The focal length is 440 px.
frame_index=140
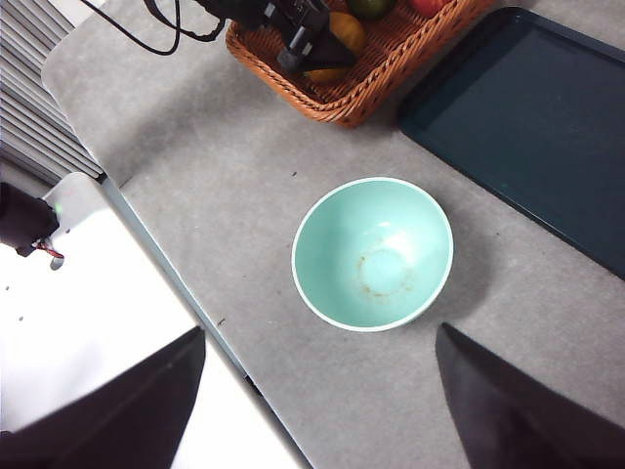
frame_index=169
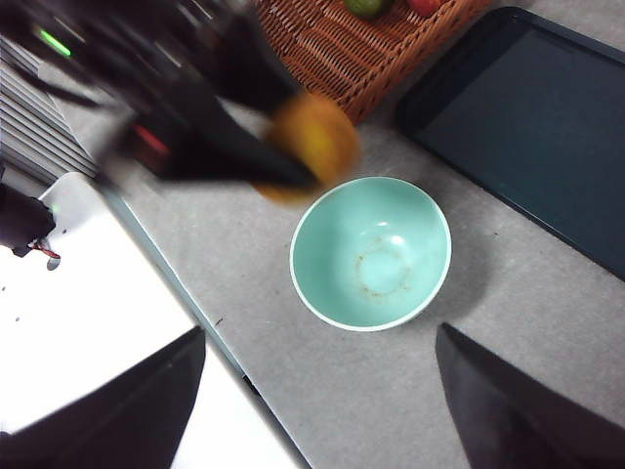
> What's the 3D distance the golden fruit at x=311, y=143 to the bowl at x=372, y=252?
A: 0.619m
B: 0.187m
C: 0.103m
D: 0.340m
B
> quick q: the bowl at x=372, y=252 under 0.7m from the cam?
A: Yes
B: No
A
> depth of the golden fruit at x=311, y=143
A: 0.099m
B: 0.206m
B
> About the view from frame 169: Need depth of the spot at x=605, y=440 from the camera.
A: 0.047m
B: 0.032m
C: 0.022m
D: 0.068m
D
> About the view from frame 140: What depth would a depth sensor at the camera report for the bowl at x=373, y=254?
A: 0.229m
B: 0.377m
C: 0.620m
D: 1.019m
B
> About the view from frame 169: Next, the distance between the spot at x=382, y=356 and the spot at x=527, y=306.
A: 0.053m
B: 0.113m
B
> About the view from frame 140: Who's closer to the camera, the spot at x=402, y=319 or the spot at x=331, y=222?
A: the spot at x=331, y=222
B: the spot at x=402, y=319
B
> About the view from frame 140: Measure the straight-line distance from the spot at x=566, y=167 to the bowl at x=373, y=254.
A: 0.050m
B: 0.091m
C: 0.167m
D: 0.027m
C
